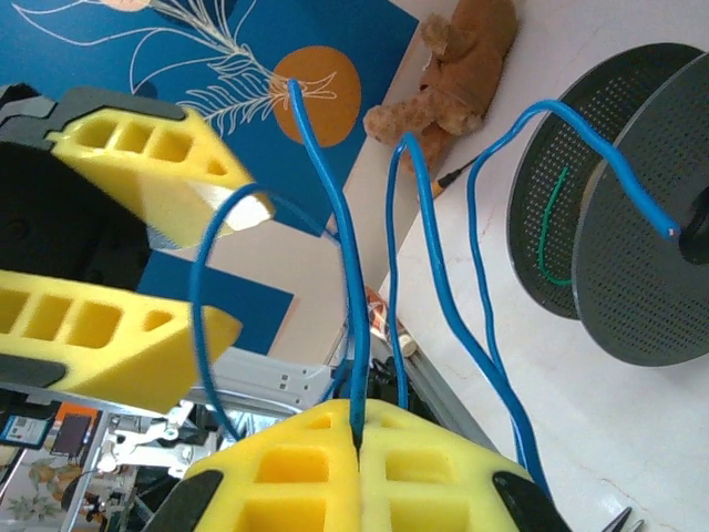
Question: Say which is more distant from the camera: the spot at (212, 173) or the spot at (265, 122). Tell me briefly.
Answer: The spot at (265, 122) sits farther back.

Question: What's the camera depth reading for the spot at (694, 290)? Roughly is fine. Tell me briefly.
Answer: About 27 cm.

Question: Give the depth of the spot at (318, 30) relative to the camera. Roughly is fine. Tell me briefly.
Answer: Approximately 70 cm.

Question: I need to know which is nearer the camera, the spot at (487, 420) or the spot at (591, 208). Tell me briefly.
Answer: The closer one is the spot at (591, 208).

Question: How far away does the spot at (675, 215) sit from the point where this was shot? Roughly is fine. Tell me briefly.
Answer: Maybe 24 cm.

